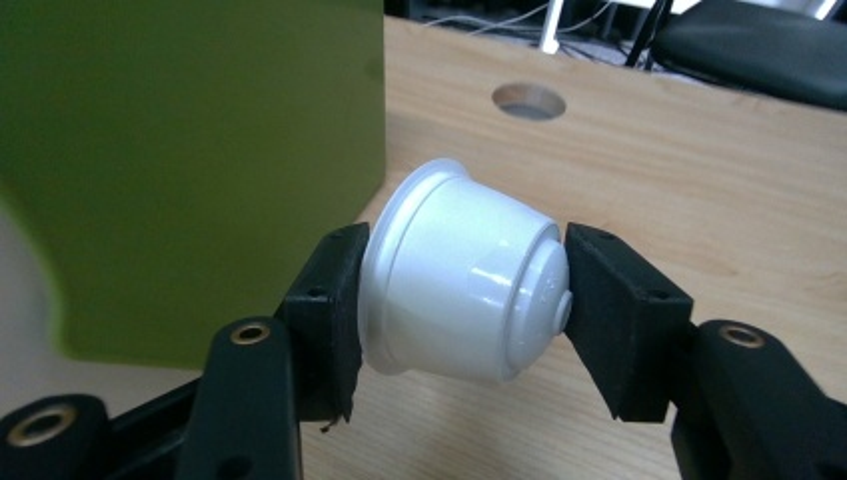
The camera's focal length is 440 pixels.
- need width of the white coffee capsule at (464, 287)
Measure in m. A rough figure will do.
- Maybe 0.04 meters.
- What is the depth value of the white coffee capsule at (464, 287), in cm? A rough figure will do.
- Depth: 8 centimeters.
